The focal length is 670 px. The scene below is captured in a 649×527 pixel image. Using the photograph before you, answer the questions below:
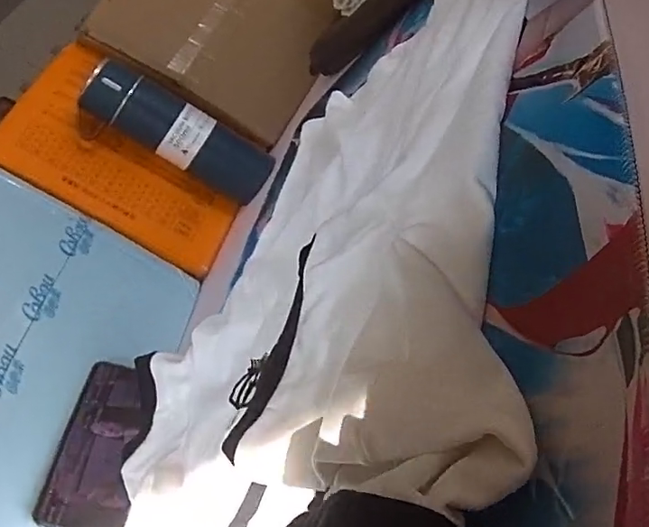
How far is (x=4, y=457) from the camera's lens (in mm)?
470

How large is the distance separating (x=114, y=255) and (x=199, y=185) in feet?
0.476

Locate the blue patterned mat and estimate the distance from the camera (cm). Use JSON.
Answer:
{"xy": [566, 190], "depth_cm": 20.6}

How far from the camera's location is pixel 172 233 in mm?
716

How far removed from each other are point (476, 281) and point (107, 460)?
15.49 inches

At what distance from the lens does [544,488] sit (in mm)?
143

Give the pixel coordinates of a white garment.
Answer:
(403,226)

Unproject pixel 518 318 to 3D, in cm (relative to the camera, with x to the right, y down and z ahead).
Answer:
(5.6, 1.5, 19.0)

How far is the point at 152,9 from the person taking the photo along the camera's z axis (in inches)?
29.91

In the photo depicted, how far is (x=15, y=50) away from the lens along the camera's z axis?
4828 millimetres

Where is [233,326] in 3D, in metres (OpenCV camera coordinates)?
(-0.056, 0.038, 0.414)

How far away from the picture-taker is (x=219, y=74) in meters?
0.784

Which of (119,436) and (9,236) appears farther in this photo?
(9,236)

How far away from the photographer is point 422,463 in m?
0.151

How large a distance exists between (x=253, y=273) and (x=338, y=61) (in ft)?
1.132

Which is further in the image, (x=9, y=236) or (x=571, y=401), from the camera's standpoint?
(x=9, y=236)

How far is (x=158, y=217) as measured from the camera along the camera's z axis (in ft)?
2.343

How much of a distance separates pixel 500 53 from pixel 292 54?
22.30 inches

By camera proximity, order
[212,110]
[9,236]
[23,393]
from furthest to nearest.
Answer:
[212,110], [9,236], [23,393]
